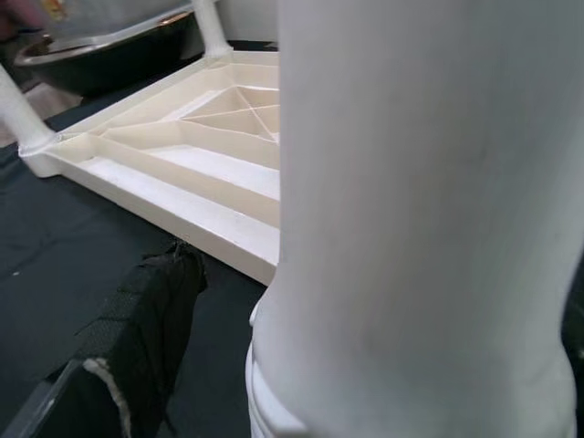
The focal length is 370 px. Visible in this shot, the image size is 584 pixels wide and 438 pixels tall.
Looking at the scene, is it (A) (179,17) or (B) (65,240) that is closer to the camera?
(B) (65,240)

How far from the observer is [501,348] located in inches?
2.39

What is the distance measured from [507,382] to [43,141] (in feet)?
1.73

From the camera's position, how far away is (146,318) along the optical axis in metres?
0.07

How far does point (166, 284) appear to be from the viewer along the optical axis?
0.08 metres

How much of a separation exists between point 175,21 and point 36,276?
47.4 cm

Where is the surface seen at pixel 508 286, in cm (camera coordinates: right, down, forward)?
(4.0, 1.2, 6.9)

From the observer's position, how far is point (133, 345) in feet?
0.21

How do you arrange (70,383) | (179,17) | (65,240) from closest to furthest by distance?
1. (70,383)
2. (65,240)
3. (179,17)

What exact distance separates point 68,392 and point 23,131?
49.4 centimetres

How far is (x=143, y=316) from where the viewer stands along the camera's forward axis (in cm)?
6.8

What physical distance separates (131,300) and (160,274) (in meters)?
0.01

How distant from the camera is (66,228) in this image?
0.38m

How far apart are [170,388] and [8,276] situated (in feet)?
1.18

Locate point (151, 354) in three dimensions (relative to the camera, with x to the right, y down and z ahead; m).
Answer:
(-0.027, 0.025, 0.069)

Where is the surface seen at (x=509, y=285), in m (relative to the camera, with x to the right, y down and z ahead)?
(0.041, 0.012, 0.070)

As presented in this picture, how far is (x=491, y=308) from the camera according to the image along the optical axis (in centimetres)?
6.6

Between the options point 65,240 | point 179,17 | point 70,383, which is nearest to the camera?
point 70,383

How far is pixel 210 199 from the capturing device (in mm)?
315

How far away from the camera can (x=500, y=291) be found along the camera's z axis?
0.07m
